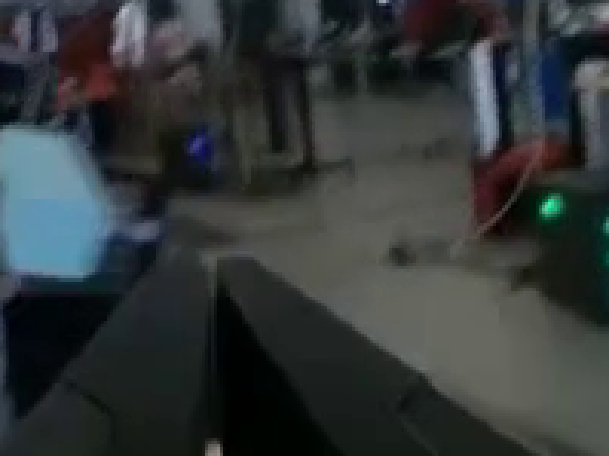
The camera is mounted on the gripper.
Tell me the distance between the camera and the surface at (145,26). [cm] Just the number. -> 550
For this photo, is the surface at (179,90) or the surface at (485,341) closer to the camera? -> surface at (485,341)
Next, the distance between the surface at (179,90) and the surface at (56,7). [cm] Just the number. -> 87
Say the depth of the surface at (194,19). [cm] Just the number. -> 557
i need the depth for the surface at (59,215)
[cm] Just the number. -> 34
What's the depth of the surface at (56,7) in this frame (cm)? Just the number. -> 516
